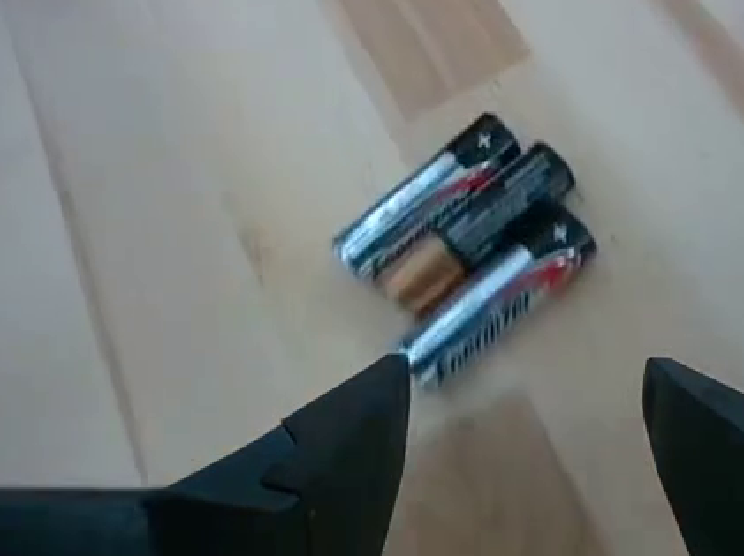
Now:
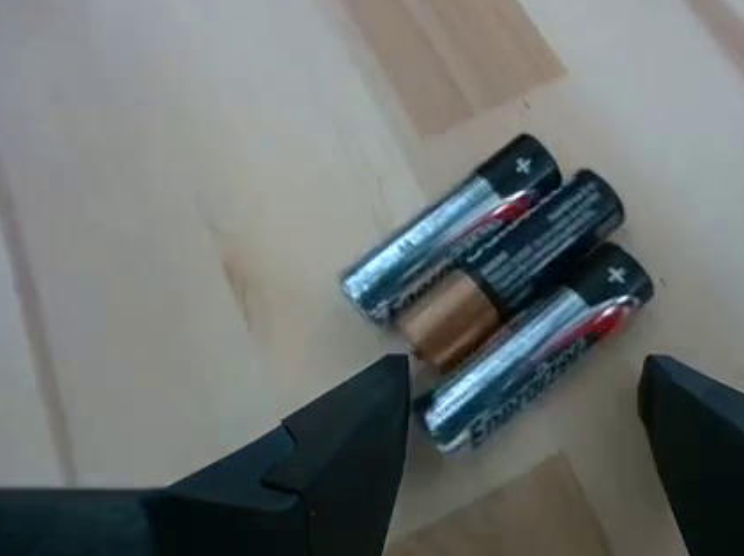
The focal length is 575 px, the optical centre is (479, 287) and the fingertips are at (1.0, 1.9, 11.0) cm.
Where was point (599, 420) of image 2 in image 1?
[553, 360]
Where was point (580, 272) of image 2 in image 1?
[532, 232]
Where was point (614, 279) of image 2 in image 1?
[560, 237]
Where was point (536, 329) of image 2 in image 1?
[494, 281]
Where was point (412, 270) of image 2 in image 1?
[392, 234]
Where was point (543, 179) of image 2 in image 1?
[504, 151]
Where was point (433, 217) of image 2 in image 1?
[409, 188]
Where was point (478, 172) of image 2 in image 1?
[446, 148]
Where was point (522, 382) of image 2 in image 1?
[481, 325]
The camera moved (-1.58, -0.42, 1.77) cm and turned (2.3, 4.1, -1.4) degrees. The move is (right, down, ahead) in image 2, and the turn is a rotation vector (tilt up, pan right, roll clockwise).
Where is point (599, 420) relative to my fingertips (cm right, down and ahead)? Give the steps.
Match in image 1: (553, 360)
Lens distortion: small
Corrected for the turn = (553, 360) rotated by (-2.3, -4.1, 1.4) degrees = (510, 384)
Shift in x = 510 - 599 = -89 px
Pixels from centre = 510 - 479 = 31 px
Depth = (focal length * move right - pixels from centre * move ahead) / shift = (575 * (-1.58) - 31 * 1.77) / (-89) = (-908.5 - 54.87) / (-89) = -963.37 / (-89) = 10.8 cm
Right of the camera = (x - centre x) * depth / focal length = (599 - 479) * 10.8 / 575 = 2.3 cm
Down from the camera = (y - centre y) * depth / focal length = (420 - 287) * 10.8 / 575 = 2.5 cm
Offset = (right, down, depth) - fingertips = (2.3, 2.5, 10.8) - (1.0, 1.9, 11.0) = (1.3, 0.6, -0.2) cm
Between the fingers? yes
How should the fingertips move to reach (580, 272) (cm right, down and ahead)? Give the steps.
Match in image 1: (532, 232)
Lens distortion: small
Corrected for the turn = (532, 232) rotated by (-2.3, -4.1, 1.4) degrees = (492, 256)
Shift in x = 492 - 580 = -88 px
Pixels from centre = 492 - 479 = 13 px
Depth = (focal length * move right - pixels from centre * move ahead) / shift = (575 * (-1.58) - 13 * 1.77) / (-88) = (-908.5 - 23.01) / (-88) = -931.51 / (-88) = 10.6 cm
Right of the camera = (x - centre x) * depth / focal length = (580 - 479) * 10.6 / 575 = 1.9 cm
Down from the camera = (y - centre y) * depth / focal length = (272 - 287) * 10.6 / 575 = -0.3 cm
Offset = (right, down, depth) - fingertips = (1.9, -0.3, 10.6) - (1.0, 1.9, 11.0) = (0.9, -2.2, -0.4) cm
Between the fingers? no
